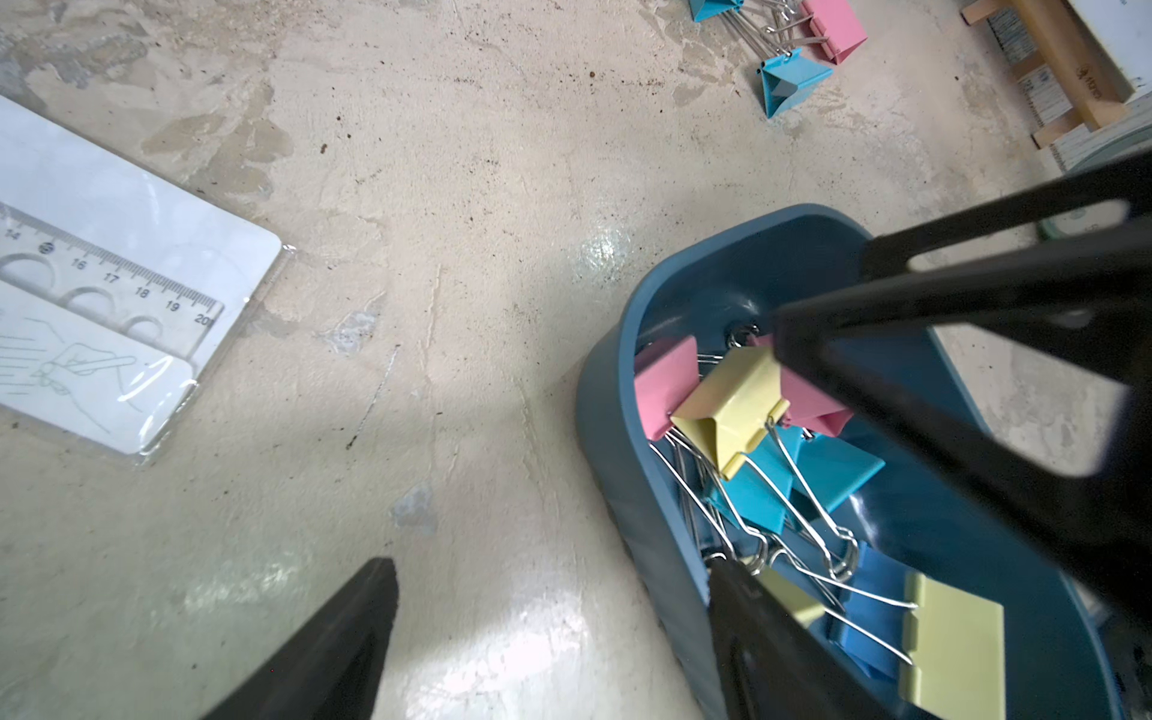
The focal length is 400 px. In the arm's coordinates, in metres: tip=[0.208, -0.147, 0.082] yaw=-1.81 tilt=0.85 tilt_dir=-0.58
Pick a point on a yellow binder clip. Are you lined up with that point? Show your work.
Yellow binder clip: pixel (734, 401)
Where the gripper would land if lowered straight down: (502, 547)
Offset right in the picture ≈ 0.085 m
Offset up in the picture ≈ 0.051 m
Picture right, in the arm's axes = (cos(yaw), sin(yaw)) = (cos(-1.81), sin(-1.81)) = (-0.237, -0.972)
Picture up, in the arm's axes = (-sin(yaw), cos(yaw)) = (0.972, -0.237)
Move = offset right × picture right + offset up × picture up = 0.085 × (-0.237, -0.972) + 0.051 × (0.972, -0.237) = (0.029, -0.095) m
New position = tip + move = (0.208, -0.147) + (0.029, -0.095) = (0.237, -0.242) m
Length of the move = √(0.029² + (-0.095)²) = 0.099 m
Lined up (within 0.02 m)? 0.099 ≥ 0.02, so no
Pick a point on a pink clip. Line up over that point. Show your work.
Pink clip: pixel (666, 363)
Where the gripper would land if lowered straight down: (502, 547)
Offset right in the picture ≈ 0.065 m
Offset up in the picture ≈ 0.068 m
Picture right, in the arm's axes = (cos(yaw), sin(yaw)) = (cos(-1.81), sin(-1.81)) = (-0.237, -0.972)
Picture up, in the arm's axes = (-sin(yaw), cos(yaw)) = (0.972, -0.237)
Move = offset right × picture right + offset up × picture up = 0.065 × (-0.237, -0.972) + 0.068 × (0.972, -0.237) = (0.051, -0.079) m
New position = tip + move = (0.208, -0.147) + (0.051, -0.079) = (0.259, -0.226) m
Length of the move = √(0.051² + (-0.079)²) = 0.094 m
Lined up before moving (within 0.02 m)? 0.094 ≥ 0.02, so no
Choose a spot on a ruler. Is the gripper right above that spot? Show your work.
Ruler: pixel (110, 301)
Where the gripper would land if lowered straight down: (502, 547)
Offset right in the picture ≈ -0.131 m
Offset up in the picture ≈ 0.073 m
Picture right, in the arm's axes = (cos(yaw), sin(yaw)) = (cos(-1.81), sin(-1.81)) = (-0.237, -0.972)
Picture up, in the arm's axes = (-sin(yaw), cos(yaw)) = (0.972, -0.237)
Move = offset right × picture right + offset up × picture up = -0.131 × (-0.237, -0.972) + 0.073 × (0.972, -0.237) = (0.102, 0.110) m
New position = tip + move = (0.208, -0.147) + (0.102, 0.110) = (0.310, -0.037) m
Length of the move = √(0.102² + 0.110²) = 0.150 m
Lined up (within 0.02 m)? 0.150 ≥ 0.02, so no
